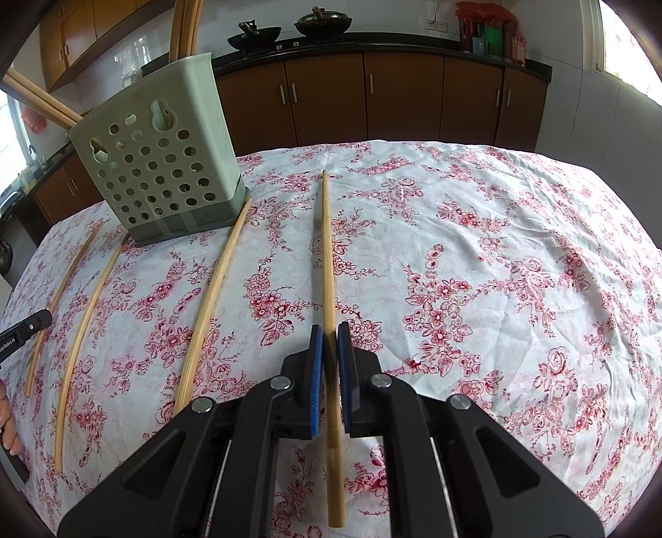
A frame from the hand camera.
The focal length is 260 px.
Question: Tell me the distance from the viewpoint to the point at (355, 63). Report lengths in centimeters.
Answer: 92.9 cm

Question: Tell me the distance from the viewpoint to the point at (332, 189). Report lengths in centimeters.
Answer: 22.6 cm

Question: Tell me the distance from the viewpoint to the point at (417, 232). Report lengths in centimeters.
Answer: 18.0 cm

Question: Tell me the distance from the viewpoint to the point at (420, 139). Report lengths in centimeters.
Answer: 123.8 cm

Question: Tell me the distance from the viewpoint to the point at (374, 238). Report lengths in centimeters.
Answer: 18.0 cm

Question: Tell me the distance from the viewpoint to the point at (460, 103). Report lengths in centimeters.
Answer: 103.9 cm

